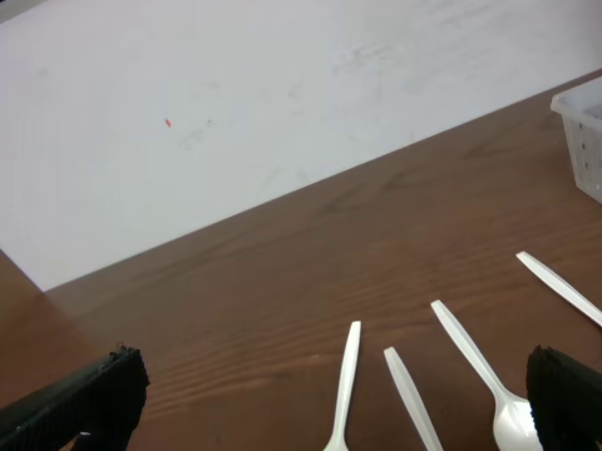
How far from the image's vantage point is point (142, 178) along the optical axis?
0.607m

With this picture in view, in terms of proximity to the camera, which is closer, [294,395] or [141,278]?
[294,395]

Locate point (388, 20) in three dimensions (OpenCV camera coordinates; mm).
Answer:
(109, -255, 499)

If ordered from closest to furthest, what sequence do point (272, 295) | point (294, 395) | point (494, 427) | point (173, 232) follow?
point (494, 427)
point (294, 395)
point (272, 295)
point (173, 232)

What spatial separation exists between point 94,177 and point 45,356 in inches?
9.74

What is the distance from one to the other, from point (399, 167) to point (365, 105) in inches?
3.76

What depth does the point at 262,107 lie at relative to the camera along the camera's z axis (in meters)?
0.553

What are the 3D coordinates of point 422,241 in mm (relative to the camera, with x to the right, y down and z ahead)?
(120, 15, 395)

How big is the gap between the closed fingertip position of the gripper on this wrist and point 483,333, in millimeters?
225

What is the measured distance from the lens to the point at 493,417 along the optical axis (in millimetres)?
229

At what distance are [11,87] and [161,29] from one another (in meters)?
0.214

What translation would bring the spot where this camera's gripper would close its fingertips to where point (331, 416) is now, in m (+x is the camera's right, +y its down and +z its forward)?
(0.015, 0.098, 0.184)

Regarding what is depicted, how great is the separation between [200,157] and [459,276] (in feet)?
1.318

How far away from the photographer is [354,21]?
1.640 feet

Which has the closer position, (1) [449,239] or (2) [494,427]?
(2) [494,427]

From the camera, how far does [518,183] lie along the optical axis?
404mm

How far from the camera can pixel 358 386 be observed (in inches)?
11.39

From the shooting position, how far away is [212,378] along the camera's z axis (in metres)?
0.363

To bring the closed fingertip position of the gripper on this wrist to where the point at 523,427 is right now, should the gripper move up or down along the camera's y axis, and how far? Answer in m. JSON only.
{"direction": "down", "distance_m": 0.077}

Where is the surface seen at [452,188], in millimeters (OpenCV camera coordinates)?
(172, -42, 452)

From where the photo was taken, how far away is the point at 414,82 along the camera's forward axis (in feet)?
1.754

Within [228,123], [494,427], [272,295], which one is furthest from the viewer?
[228,123]

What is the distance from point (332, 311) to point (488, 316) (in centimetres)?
13.4

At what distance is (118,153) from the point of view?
59.0 centimetres

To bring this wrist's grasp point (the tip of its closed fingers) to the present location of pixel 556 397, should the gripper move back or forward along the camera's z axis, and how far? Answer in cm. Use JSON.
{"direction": "back", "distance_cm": 1.7}

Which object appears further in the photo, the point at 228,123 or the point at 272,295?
the point at 228,123

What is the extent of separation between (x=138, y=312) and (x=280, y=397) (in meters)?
0.281
